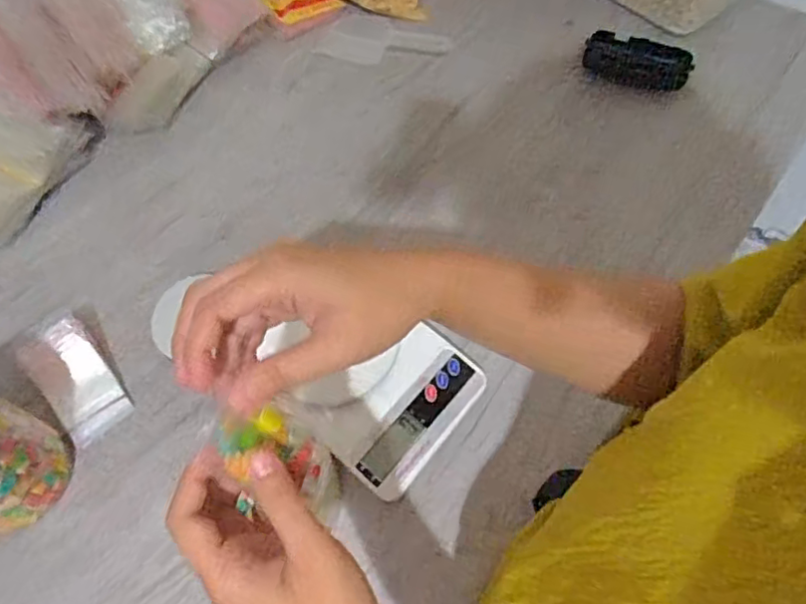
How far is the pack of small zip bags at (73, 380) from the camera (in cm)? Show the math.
Edge pixels: (35, 325), (108, 430)
True span: about 10.9 cm
Apparent span = sqrt((108 - 35)^2 + (430 - 325)^2) = 128 px
Focal length: about 600 px
Distance from the camera = focal length * true span / apparent span = 600 * 10.9 / 128 = 51.1 cm
